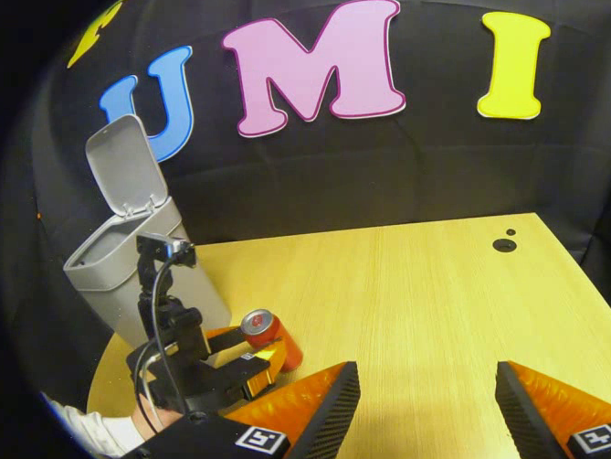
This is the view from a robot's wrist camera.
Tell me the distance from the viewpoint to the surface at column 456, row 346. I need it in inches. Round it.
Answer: It's roughly 13 in from the lens.
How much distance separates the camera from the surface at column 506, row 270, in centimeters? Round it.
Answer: Roughly 44 cm.
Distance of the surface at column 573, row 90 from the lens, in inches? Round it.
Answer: Somewhere near 14 in.
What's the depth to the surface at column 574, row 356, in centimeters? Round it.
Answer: 23 cm or so.
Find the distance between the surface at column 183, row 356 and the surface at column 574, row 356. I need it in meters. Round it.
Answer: The distance is about 0.48 m.
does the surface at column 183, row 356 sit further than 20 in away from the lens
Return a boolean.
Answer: false
